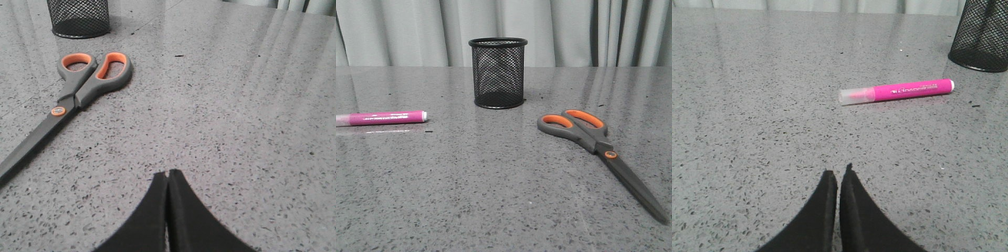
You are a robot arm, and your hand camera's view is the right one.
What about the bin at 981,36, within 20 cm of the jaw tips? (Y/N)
N
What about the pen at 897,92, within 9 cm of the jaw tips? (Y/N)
N
